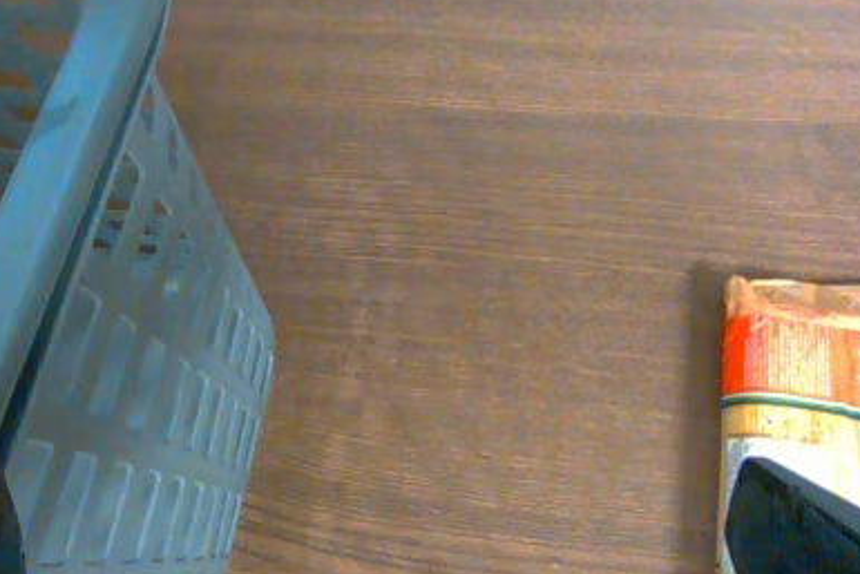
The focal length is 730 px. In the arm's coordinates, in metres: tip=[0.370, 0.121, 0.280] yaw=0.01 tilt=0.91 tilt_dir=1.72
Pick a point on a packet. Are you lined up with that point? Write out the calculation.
Packet: pixel (825, 427)
Spot straight below the gripper: (476, 566)
Error right in the picture ≈ 0.160 m
Error up in the picture ≈ 0.055 m
Picture right, in the arm's axes = (cos(yaw), sin(yaw)) = (cos(0.01), sin(0.01)) = (1.000, 0.010)
Picture up, in the arm's axes = (-sin(yaw), cos(yaw)) = (-0.010, 1.000)
Move = error right × picture right + error up × picture up = 0.160 × (1.000, 0.010) + 0.055 × (-0.010, 1.000) = (0.159, 0.057) m
New position = tip + move = (0.370, 0.121) + (0.159, 0.057) = (0.529, 0.178) m
Length of the move = √(0.159² + 0.057²) = 0.169 m
Lined up (within 0.02 m)? 0.169 ≥ 0.02, so no
